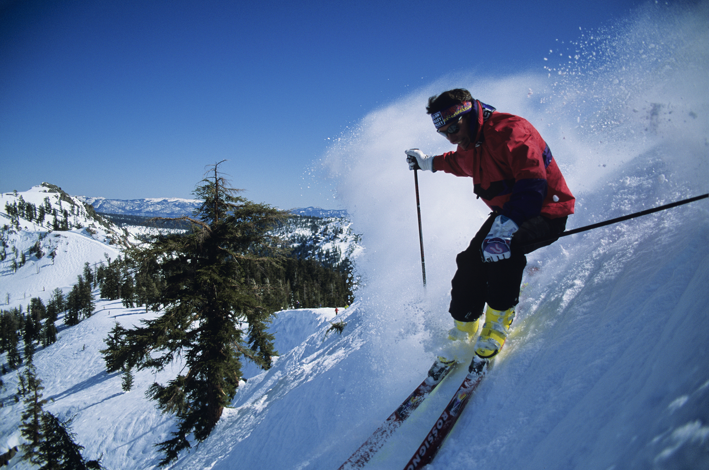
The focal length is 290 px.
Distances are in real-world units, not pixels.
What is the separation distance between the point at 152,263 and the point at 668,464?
11264 millimetres

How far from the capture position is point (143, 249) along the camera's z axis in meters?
9.43

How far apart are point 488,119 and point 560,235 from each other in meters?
1.29

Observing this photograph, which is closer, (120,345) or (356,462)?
(356,462)

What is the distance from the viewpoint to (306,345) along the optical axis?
1328cm

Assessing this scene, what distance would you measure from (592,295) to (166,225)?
38.1 ft

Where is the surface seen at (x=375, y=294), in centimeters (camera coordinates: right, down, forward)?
(46, 126, 625)

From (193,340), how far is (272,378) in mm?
3060

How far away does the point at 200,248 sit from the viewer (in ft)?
33.2

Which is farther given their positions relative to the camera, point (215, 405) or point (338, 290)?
point (338, 290)

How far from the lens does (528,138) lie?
2.54m

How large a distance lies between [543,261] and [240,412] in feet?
31.8

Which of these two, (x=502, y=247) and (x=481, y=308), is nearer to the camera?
(x=502, y=247)

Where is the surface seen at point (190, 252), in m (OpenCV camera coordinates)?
(-5.65, 0.59, 10.10)

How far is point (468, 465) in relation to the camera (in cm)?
205

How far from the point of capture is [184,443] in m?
9.78

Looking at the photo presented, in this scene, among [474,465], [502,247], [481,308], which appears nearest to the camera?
[474,465]

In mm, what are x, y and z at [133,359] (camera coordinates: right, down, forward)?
(-6975, 3943, 9266)

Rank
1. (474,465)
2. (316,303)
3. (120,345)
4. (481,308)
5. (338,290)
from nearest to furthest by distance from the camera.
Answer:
(474,465)
(481,308)
(120,345)
(316,303)
(338,290)

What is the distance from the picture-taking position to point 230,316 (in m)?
11.0

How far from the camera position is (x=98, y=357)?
42.3 metres

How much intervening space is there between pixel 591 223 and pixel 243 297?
33.0 ft

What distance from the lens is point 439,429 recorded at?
2439 millimetres
